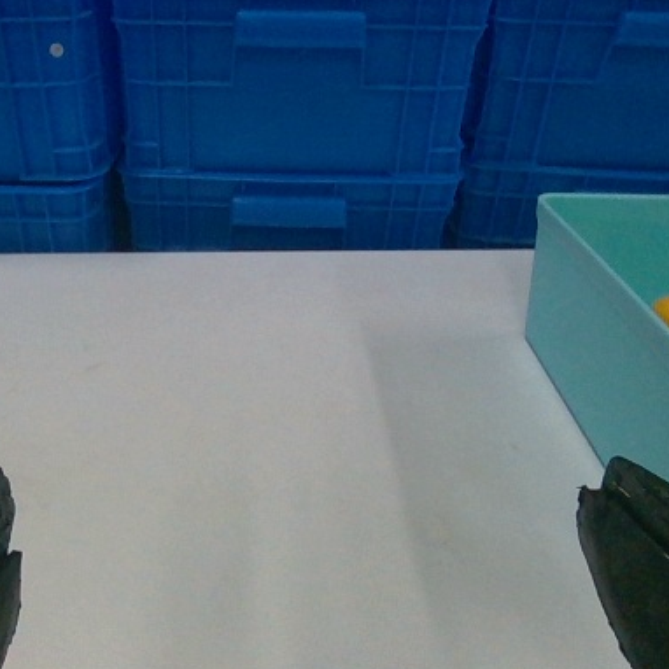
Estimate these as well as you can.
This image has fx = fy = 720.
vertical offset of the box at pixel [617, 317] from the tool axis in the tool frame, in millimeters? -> down 117 millimetres
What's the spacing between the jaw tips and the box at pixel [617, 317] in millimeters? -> 322 millimetres
